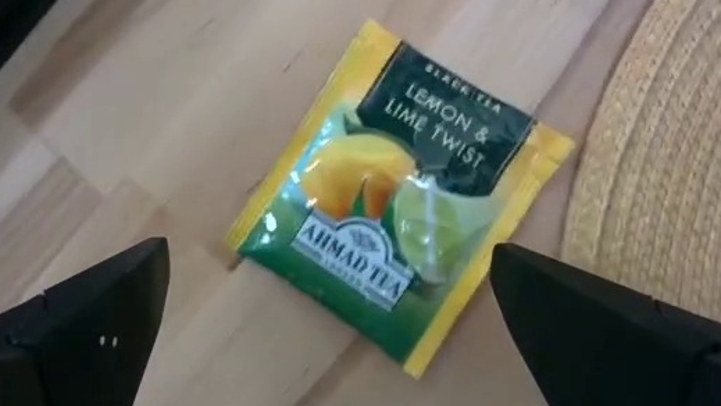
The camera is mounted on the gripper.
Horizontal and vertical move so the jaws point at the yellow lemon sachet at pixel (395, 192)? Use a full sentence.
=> Aiming the tool tip at the yellow lemon sachet at pixel (395, 192) without moving forward requires 0.7 in to the right and 0.4 in up.
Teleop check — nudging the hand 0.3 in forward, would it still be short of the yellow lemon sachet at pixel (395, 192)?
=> Yes
